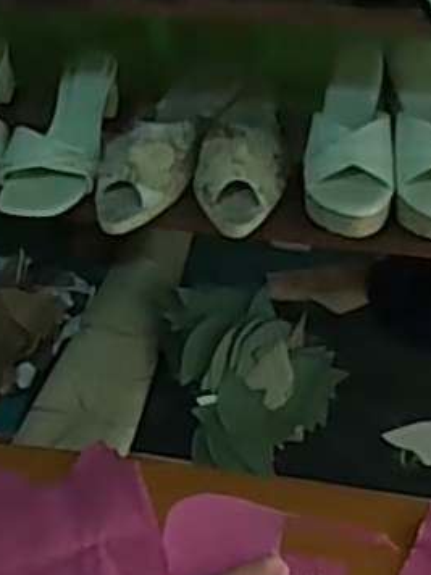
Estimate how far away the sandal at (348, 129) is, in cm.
93.4
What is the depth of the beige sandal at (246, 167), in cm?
95.9
